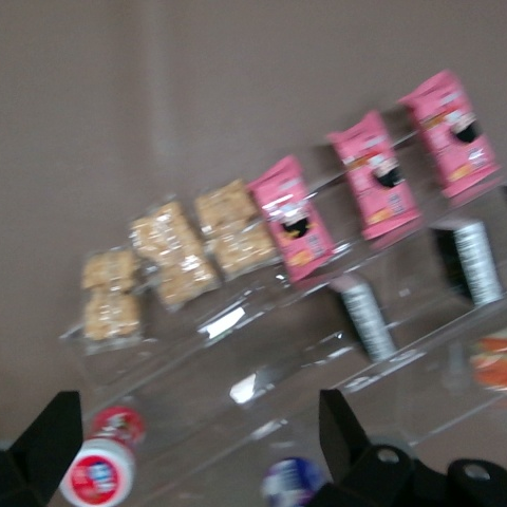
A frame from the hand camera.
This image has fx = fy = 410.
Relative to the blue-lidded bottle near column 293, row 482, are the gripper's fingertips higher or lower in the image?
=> higher
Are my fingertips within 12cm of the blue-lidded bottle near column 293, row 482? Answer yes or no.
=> no
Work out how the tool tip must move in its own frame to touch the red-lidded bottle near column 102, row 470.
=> left by 9.6cm, down by 14.9cm, forward by 16.3cm
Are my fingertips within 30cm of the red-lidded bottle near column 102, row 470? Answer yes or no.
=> yes
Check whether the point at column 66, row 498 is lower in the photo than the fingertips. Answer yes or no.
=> yes
